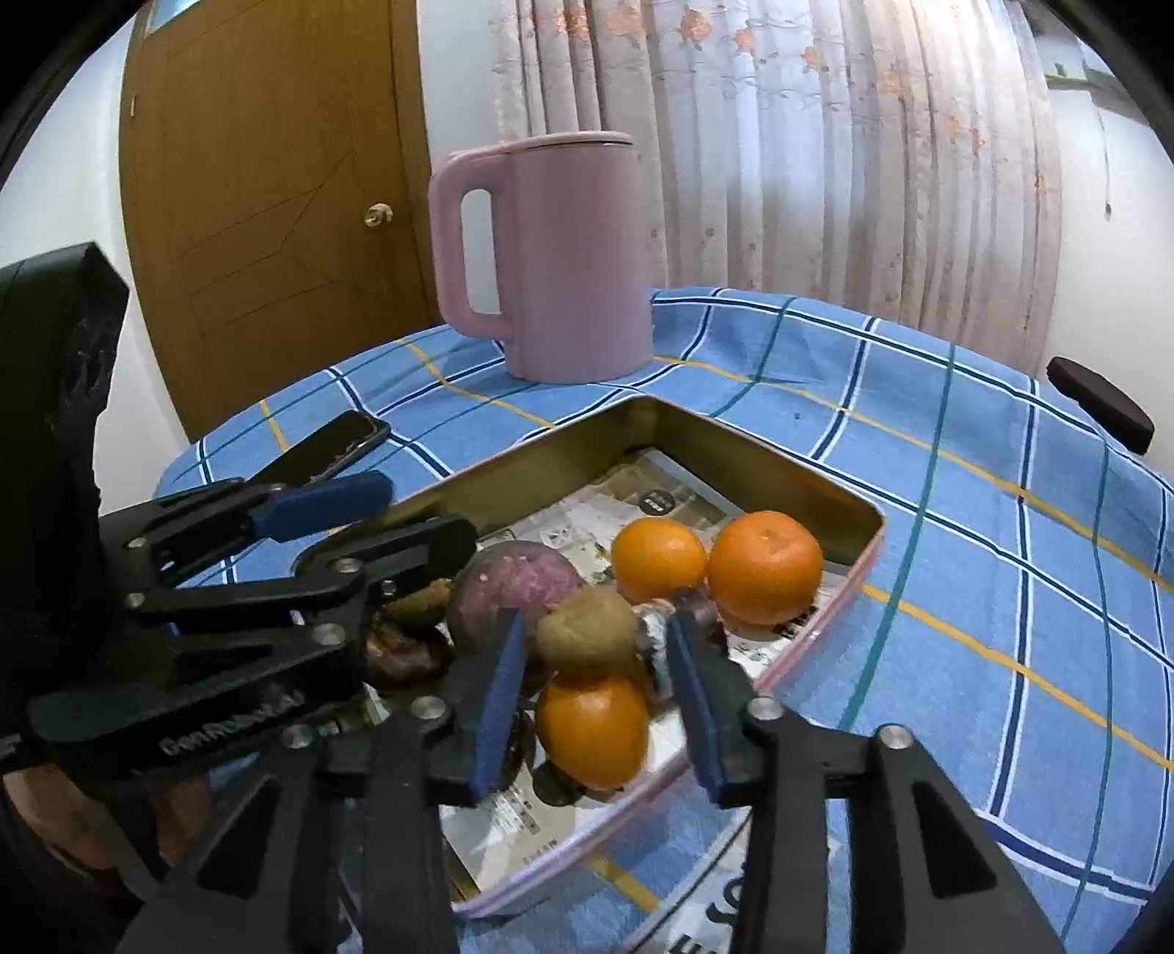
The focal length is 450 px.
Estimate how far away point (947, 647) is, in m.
0.144
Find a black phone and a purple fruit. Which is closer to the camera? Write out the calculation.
Black phone: at (330, 448), depth ≈ 30.8 cm
Purple fruit: at (506, 587), depth ≈ 13.8 cm
Comparison: 13.8 < 30.8
Answer: purple fruit
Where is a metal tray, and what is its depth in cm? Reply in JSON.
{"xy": [763, 455], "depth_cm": 19.4}
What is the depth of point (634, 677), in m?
0.127
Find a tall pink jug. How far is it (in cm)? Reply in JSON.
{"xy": [558, 257], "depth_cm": 31.3}
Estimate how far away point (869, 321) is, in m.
0.308
